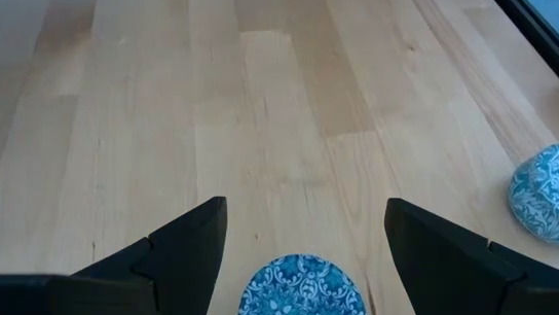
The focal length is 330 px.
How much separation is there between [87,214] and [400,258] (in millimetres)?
208

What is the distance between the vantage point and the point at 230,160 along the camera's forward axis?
0.817 feet

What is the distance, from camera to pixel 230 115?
0.887ft

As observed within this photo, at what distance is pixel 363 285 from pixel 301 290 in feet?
0.194

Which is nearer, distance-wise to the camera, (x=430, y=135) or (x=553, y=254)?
(x=553, y=254)

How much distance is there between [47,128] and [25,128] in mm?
18

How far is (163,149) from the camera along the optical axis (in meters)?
0.251

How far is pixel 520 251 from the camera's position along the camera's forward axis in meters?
0.223

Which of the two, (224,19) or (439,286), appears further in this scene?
(224,19)

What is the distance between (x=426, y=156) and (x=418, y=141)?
15mm

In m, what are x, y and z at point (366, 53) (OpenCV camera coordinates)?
(0.082, -0.099, 0.315)

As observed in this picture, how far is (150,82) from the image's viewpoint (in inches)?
11.23

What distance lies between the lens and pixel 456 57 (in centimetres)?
31.8

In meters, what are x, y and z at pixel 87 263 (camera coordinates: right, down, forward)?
(-0.121, 0.066, 0.206)

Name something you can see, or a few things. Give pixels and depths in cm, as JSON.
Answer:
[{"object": "blue patterned tin", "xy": [301, 296], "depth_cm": 16.5}]

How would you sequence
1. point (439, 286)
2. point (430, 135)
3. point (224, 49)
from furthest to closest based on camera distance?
1. point (224, 49)
2. point (430, 135)
3. point (439, 286)

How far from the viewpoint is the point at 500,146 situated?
0.266 metres

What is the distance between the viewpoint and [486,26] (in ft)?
1.128
